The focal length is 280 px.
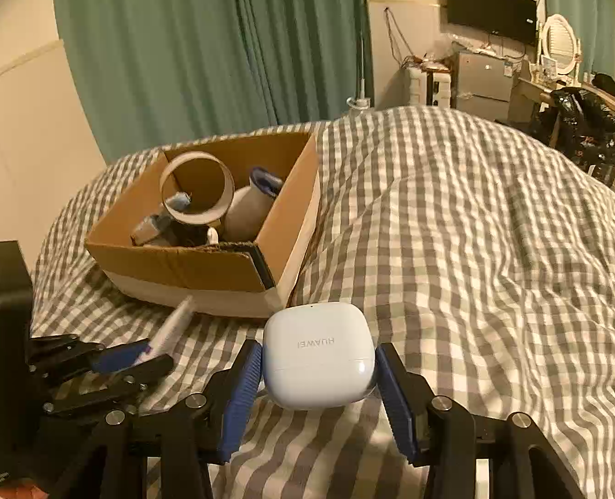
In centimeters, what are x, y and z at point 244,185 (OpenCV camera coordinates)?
(-8.7, -8.9, 37.9)

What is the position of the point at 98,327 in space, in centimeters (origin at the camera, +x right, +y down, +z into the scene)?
(-24.4, 8.4, 25.4)

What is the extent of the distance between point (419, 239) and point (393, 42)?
214.0cm

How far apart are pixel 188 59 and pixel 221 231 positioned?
56.76 inches

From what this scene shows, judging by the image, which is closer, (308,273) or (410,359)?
(410,359)

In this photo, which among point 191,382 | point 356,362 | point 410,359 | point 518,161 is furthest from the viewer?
point 518,161

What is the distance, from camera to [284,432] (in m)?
0.13

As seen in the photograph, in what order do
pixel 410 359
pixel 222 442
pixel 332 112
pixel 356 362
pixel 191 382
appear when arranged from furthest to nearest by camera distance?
pixel 332 112 > pixel 191 382 > pixel 410 359 > pixel 356 362 > pixel 222 442

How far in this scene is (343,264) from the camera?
0.783 feet

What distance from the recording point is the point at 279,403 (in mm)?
100

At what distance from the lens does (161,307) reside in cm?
29.6

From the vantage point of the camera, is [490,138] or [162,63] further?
[162,63]

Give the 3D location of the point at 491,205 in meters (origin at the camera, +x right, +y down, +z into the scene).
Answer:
(0.220, -0.057, 0.286)

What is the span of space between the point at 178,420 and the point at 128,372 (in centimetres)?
12.2

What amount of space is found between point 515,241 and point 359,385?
10.57 inches

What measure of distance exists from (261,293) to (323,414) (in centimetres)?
11.7

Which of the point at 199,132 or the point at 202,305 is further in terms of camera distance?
the point at 199,132

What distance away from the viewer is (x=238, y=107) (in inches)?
70.36

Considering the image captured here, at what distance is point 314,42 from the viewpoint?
1.76 m

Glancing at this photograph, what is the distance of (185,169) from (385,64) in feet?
6.71

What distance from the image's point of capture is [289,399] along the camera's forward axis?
98 mm

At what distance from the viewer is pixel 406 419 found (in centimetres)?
6.6

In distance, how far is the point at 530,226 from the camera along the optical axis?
0.808 feet
